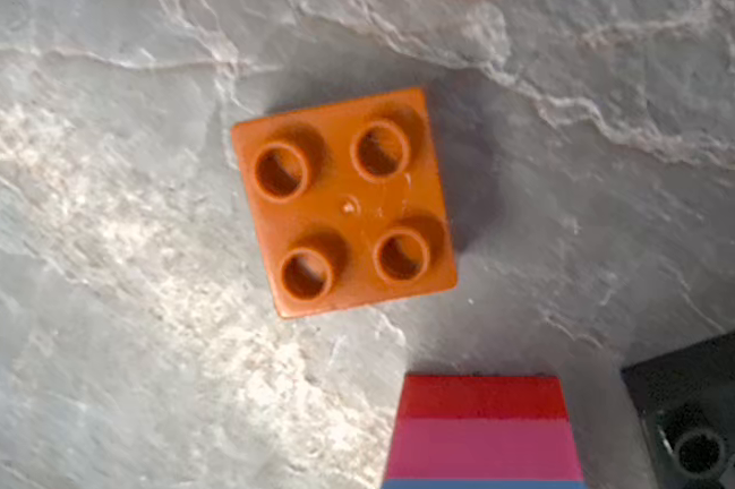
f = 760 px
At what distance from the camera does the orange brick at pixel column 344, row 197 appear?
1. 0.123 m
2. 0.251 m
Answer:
1
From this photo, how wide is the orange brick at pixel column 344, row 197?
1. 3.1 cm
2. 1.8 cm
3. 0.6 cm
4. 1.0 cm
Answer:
1
